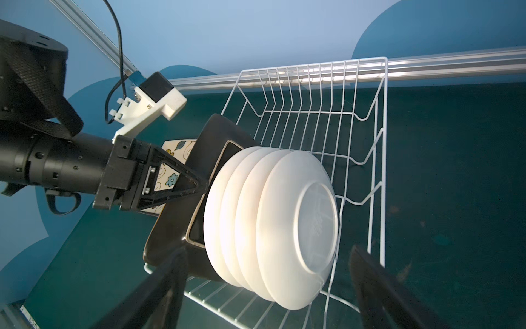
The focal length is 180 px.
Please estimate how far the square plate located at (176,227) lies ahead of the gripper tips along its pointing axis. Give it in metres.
0.096 m.
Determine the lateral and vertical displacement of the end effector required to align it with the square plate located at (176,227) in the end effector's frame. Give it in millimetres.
Go 105 mm left and 84 mm down.
